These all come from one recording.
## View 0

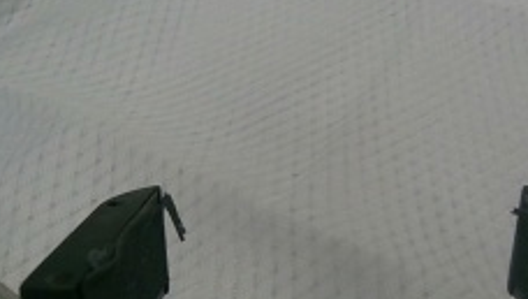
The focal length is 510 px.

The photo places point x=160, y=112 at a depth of 22.0 cm.
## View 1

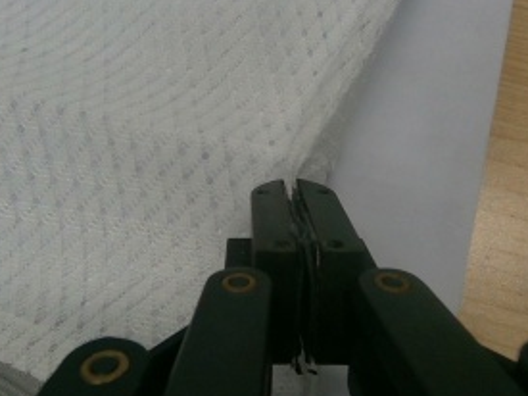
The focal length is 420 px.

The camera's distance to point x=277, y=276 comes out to 7.7 cm.
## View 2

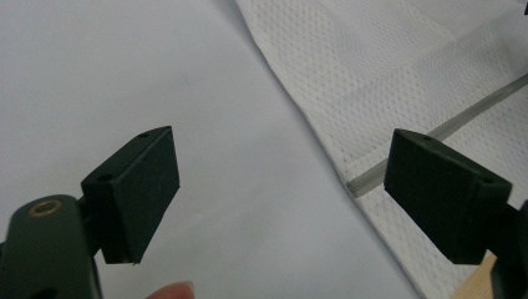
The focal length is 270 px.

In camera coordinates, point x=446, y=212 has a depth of 7.9 cm.
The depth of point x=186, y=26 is 22.0 cm.
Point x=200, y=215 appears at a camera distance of 16.1 cm.
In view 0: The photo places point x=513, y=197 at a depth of 18.7 cm.
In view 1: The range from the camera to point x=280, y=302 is 7.8 cm.
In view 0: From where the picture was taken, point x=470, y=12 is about 25.2 cm away.
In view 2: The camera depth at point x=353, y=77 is 23.5 cm.
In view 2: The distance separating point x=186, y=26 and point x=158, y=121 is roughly 9.1 cm.
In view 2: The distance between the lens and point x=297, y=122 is 20.5 cm.
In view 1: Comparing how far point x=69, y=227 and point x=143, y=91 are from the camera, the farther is point x=143, y=91.
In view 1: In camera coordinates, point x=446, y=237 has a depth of 13.4 cm.
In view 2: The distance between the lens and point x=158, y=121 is 18.0 cm.
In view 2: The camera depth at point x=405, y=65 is 25.6 cm.
